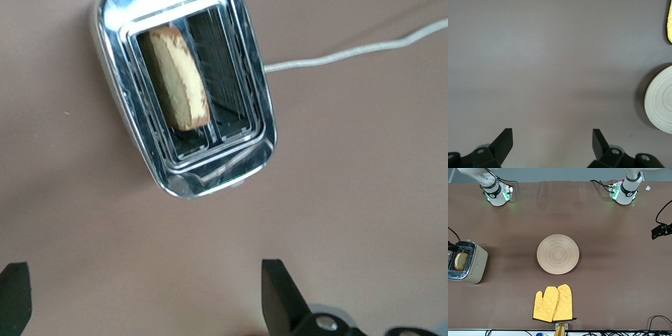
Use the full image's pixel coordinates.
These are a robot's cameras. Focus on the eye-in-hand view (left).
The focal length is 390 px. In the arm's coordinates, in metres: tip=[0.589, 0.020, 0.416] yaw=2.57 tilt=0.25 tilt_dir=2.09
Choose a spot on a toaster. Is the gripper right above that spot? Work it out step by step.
Toaster: pixel (121, 74)
Spot straight below the gripper: (97, 103)
Error right in the image: about 0.018 m
Error up in the image: about 0.058 m
Image right, in the arm's axes = (cos(yaw), sin(yaw)) = (cos(2.57), sin(2.57)) = (-0.841, 0.541)
Image up, in the arm's axes = (-sin(yaw), cos(yaw)) = (-0.541, -0.841)
Move = error right * image right + error up * image up = 0.018 * (-0.841, 0.541) + 0.058 * (-0.541, -0.841) = (-0.047, -0.039) m
Target = tip + move = (0.589, 0.020) + (-0.047, -0.039) = (0.542, -0.019) m
Distance to move = sqrt((-0.047)^2 + (-0.039)^2) = 0.061 m
Lined up (within 0.02 m)? 0.061 >= 0.02, so no
